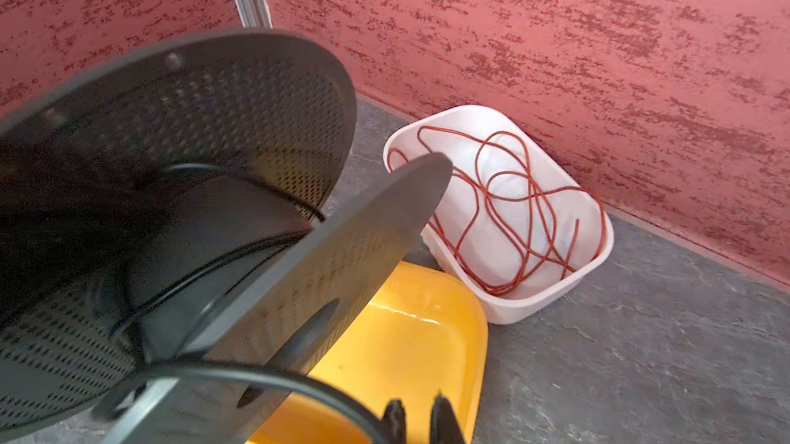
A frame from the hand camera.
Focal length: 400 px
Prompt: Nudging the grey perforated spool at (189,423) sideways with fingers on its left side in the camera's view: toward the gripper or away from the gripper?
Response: toward the gripper

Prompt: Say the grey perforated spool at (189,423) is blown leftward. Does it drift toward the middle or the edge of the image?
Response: the edge

